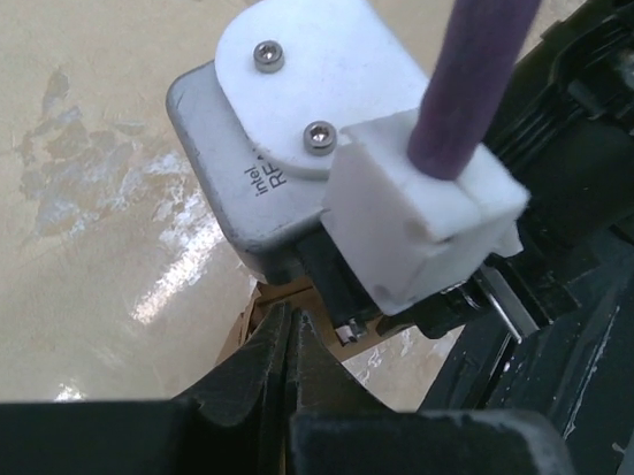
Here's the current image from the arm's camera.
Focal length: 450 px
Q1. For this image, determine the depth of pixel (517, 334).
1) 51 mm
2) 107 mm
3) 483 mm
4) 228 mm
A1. 2) 107 mm

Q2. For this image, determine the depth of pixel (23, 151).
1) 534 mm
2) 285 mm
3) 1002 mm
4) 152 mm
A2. 2) 285 mm

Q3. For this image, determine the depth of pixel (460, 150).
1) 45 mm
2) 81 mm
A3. 1) 45 mm

